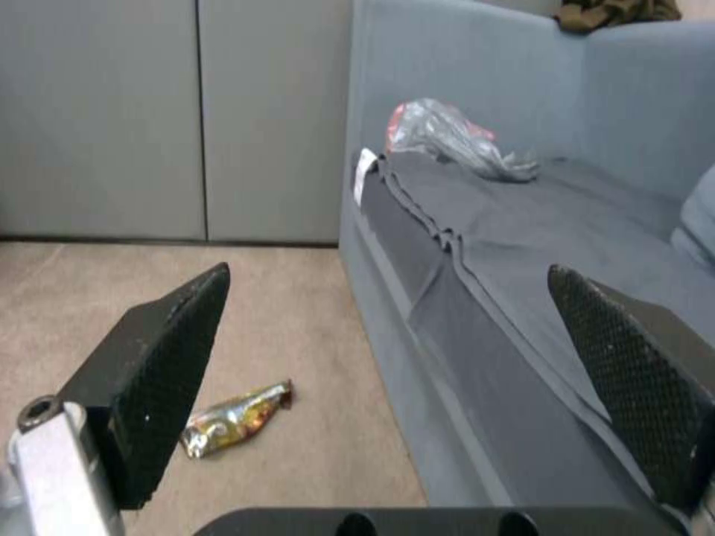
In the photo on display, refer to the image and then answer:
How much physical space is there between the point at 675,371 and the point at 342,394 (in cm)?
69.7

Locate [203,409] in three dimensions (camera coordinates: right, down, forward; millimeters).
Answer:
(-276, 187, 644)

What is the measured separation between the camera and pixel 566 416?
0.871 ft

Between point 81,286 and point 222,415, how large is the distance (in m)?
0.556

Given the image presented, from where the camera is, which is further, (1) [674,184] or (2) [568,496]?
(1) [674,184]

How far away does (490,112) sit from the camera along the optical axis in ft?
3.490

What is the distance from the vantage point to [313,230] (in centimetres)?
129.1

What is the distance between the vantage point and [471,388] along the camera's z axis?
0.376m

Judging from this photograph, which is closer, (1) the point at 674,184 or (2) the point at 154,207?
(1) the point at 674,184

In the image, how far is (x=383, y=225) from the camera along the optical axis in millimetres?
669

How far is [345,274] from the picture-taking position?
1.140 metres

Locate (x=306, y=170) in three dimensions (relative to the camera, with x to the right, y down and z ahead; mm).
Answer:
(-176, -240, 1205)

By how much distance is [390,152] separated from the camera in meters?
0.802

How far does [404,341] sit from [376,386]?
8.14 inches

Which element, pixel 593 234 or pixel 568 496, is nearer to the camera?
pixel 568 496

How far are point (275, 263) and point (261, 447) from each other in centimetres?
57.1

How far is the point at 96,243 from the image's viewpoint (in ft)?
3.725
